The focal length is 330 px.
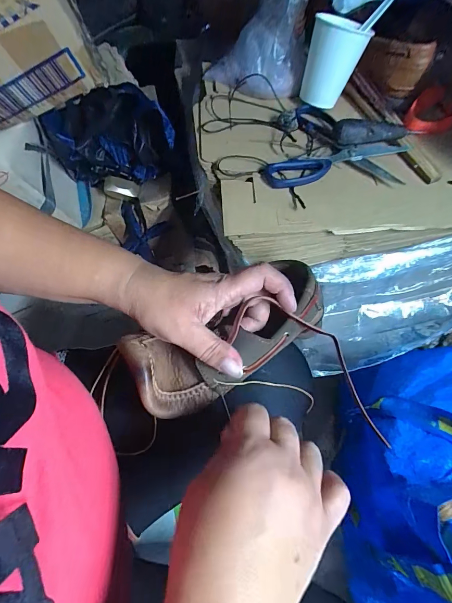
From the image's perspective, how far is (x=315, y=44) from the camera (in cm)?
41.9

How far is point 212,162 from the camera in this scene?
0.41 m

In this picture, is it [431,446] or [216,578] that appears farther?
[431,446]

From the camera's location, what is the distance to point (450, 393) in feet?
1.41

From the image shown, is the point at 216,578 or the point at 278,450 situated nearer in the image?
the point at 216,578

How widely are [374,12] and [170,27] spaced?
432 mm

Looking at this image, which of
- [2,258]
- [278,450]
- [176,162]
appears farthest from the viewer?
[176,162]

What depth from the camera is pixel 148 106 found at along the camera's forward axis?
455 mm

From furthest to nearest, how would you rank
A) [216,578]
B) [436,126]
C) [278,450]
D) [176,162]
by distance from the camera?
[176,162]
[436,126]
[278,450]
[216,578]

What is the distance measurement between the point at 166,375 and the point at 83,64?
370 mm

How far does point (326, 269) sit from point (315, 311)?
0.11 meters

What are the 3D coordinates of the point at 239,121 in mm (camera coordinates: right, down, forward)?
(18, -240, 444)

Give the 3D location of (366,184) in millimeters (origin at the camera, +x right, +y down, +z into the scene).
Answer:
(166, -137, 390)

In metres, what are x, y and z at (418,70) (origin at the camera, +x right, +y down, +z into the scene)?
(0.240, -0.289, 0.414)

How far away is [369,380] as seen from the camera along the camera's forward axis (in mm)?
502

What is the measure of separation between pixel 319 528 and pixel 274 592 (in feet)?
0.14

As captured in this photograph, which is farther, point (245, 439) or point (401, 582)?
point (401, 582)

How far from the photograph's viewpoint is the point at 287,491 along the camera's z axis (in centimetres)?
18.3

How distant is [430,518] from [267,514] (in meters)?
0.19

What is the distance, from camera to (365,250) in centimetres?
38.8

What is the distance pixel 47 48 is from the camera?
35.0 centimetres

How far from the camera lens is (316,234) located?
371 mm

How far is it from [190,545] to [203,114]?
0.47m
